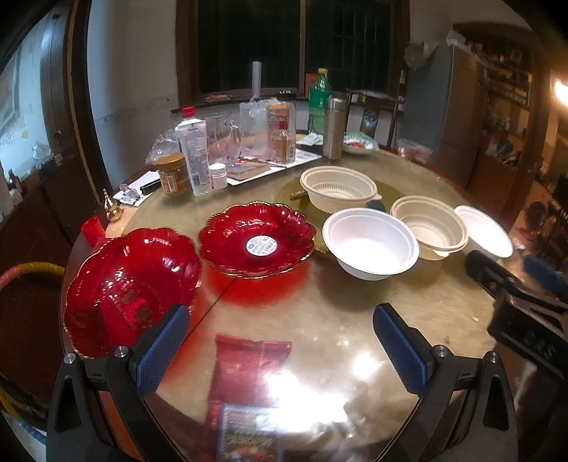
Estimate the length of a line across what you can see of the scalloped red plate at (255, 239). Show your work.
Real span ~ 15.2 cm
Edge pixels: (199, 239), (313, 239)
Span in pixels = 313 - 199 = 114 px
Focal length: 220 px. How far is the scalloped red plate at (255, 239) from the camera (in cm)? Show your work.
Distance = focal length * real span / span in pixels = 220 * 15.2 / 114 = 29.3 cm
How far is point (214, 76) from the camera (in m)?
1.229
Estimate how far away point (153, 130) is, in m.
1.286
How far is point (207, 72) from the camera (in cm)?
119.3
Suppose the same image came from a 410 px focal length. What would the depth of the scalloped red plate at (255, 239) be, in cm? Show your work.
Distance = focal length * real span / span in pixels = 410 * 15.2 / 114 = 54.7 cm
